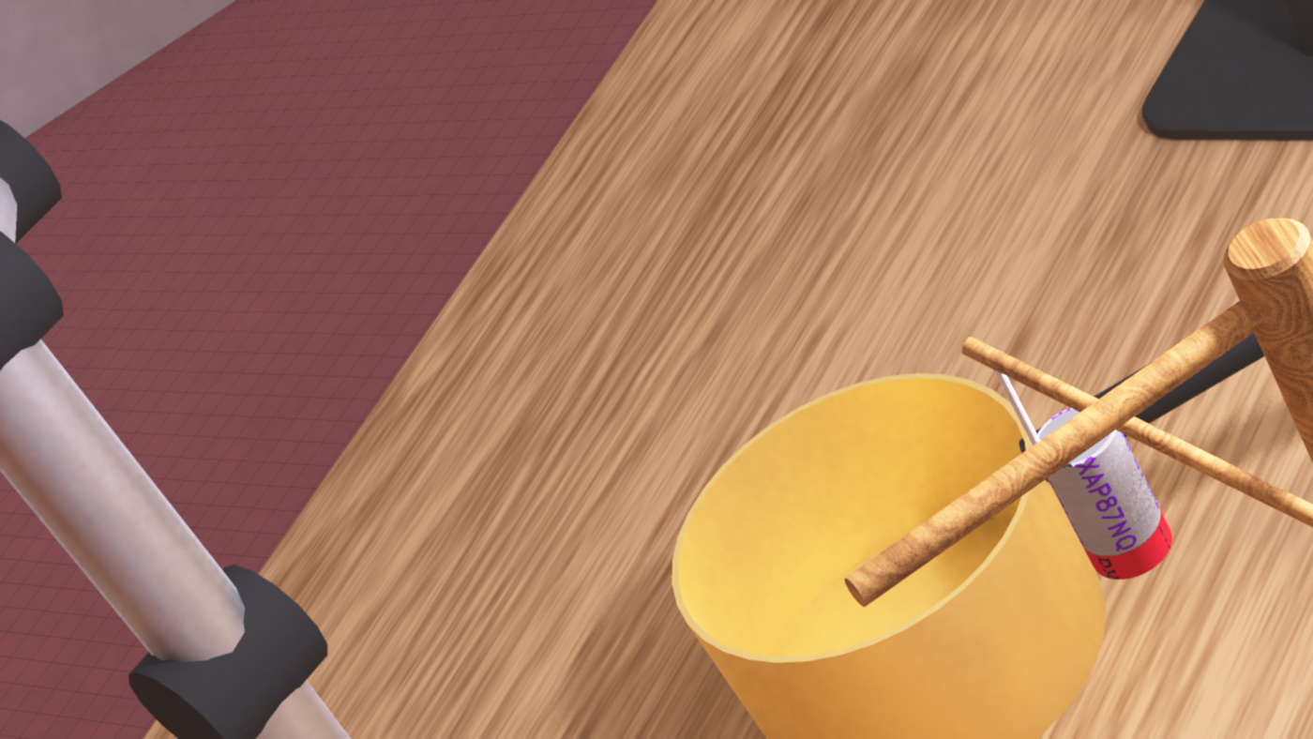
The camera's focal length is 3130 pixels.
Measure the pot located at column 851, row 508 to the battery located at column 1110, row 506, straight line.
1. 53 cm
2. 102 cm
1.

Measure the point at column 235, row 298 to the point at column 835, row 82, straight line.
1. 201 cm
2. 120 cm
1.

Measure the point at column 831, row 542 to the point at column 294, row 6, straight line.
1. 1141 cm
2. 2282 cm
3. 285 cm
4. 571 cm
3.

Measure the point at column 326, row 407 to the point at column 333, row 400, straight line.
1 cm.

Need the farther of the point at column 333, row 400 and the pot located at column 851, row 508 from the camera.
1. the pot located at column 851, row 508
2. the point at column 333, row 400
2.

